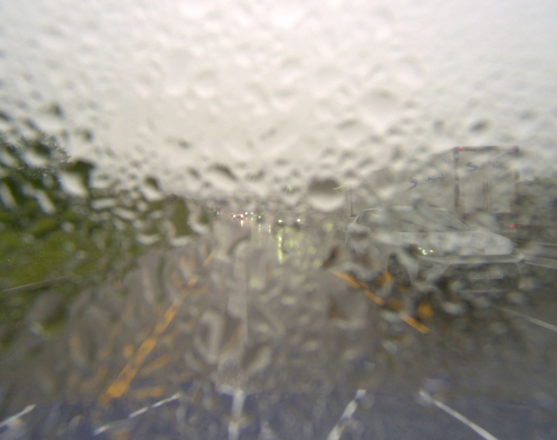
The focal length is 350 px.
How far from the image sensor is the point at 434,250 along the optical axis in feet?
21.4

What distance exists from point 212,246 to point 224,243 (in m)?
1.45

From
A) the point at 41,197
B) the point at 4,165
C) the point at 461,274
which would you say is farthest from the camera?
the point at 41,197

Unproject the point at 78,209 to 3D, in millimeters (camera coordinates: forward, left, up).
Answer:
(33170, 19988, 1043)

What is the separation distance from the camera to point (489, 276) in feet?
22.0

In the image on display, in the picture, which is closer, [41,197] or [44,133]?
[41,197]

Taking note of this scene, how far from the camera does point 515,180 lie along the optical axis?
13.7 metres

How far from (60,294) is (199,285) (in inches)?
112

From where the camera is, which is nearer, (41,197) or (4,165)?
(4,165)

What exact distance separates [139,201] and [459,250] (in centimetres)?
7394

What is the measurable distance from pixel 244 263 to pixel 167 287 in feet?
13.4

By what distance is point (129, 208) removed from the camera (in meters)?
67.1

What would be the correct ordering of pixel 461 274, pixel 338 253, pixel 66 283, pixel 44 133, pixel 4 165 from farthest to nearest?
1. pixel 44 133
2. pixel 4 165
3. pixel 338 253
4. pixel 66 283
5. pixel 461 274

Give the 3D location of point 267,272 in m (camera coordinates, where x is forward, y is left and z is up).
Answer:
(9.51, 0.36, -1.42)

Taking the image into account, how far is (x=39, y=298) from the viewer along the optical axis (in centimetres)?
608

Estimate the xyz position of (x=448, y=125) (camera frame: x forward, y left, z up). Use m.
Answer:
(14.41, -6.50, 3.67)

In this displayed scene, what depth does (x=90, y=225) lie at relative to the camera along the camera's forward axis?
34.7 metres

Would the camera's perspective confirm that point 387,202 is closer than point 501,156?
No

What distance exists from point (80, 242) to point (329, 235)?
14.9m

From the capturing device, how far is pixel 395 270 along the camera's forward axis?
654 centimetres

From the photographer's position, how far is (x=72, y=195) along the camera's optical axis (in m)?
32.9

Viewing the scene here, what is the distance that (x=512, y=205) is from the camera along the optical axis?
544 inches

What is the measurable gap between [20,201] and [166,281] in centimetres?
2664
